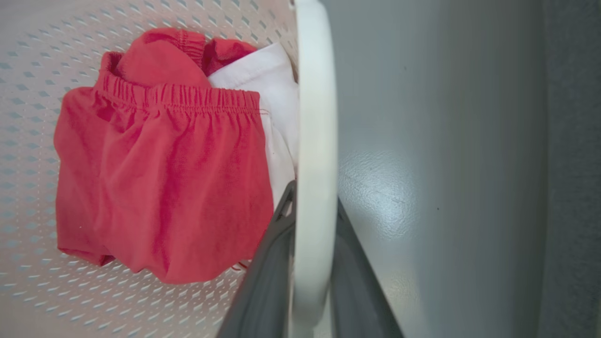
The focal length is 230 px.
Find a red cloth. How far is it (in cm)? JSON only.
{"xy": [159, 178], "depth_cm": 13.9}
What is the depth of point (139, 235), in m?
0.151
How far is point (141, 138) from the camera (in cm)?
14.3
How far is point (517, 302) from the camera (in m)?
0.173
